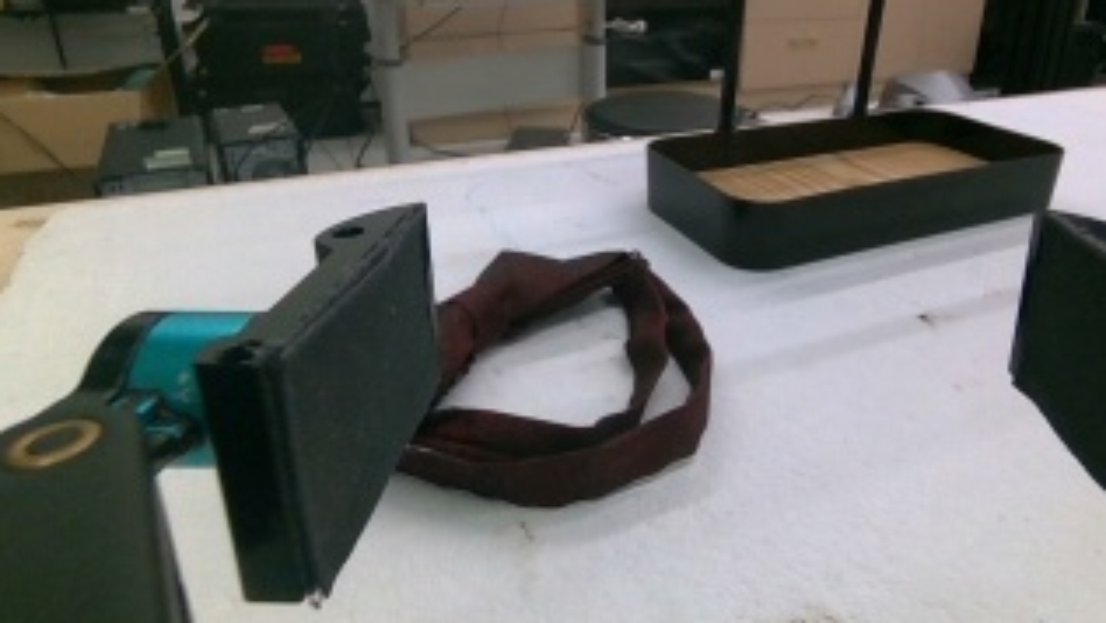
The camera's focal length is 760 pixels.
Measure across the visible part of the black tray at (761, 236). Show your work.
Real size ≈ 19.9 cm
Edge pixels: (656, 210), (1060, 164)
Size in pixels = sqrt((1060 - 656)^2 + (210 - 164)^2) = 407 px
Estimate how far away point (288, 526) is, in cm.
6.8
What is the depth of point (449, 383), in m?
0.225
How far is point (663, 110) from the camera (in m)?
1.465
